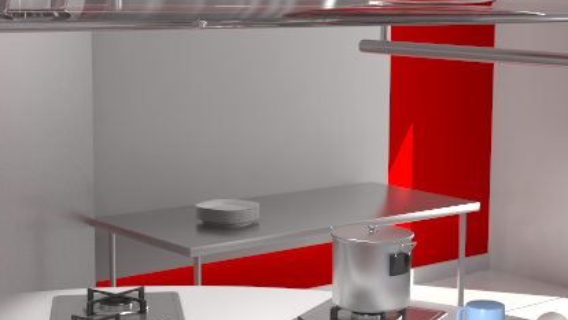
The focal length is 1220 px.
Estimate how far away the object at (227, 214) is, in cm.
490.6
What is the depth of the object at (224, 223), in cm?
491.0
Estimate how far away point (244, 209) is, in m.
4.894
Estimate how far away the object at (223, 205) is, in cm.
490.3
